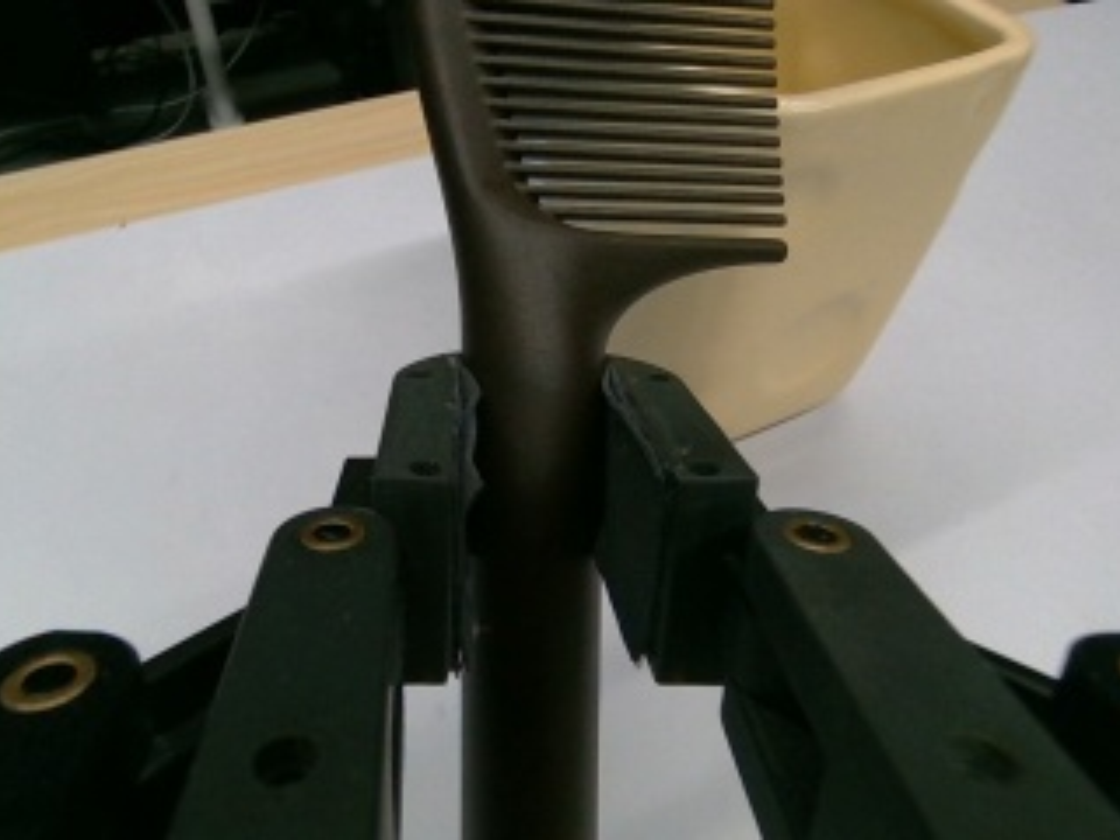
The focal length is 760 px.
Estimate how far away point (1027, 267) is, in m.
0.28
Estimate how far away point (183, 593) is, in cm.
19.6
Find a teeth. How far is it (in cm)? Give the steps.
Position in the image: (649, 124)
Endpoints: (488, 119), (778, 119)
Apparent size = 778 - 488 = 290 px
Physical size ≈ 4.2 cm
Distance = focal length * physical size / apparent size = 760 * 4.2 / 290 = 11.0 cm
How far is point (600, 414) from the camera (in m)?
0.10
